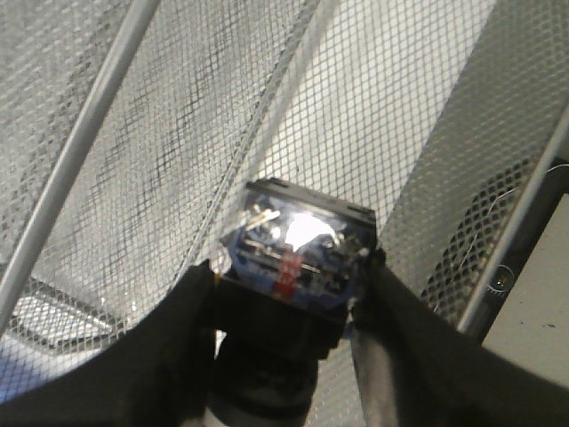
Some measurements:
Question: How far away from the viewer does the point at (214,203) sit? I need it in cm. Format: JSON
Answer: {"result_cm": 28.3}

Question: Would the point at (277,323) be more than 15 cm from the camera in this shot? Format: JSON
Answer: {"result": false}

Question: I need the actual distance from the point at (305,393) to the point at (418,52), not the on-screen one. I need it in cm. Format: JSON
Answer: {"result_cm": 22.2}

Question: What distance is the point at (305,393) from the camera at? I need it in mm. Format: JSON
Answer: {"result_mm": 107}

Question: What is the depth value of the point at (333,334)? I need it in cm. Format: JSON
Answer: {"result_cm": 10.7}

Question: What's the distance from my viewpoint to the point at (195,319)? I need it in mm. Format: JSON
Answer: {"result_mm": 93}

